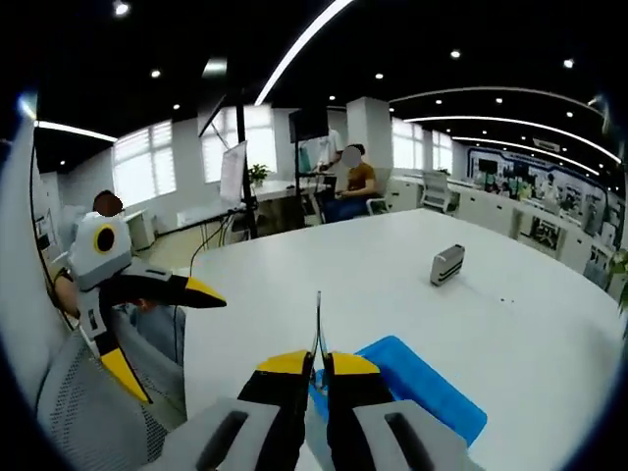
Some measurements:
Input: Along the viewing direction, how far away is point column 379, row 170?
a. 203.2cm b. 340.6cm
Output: a
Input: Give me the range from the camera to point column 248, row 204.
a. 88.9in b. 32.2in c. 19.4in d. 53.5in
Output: b
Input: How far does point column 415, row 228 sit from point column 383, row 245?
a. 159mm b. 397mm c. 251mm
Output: c
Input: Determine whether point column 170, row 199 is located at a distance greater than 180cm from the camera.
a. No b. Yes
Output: b
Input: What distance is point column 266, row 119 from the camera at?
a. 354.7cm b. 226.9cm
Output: a
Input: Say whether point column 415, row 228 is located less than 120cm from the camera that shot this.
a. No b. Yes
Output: b
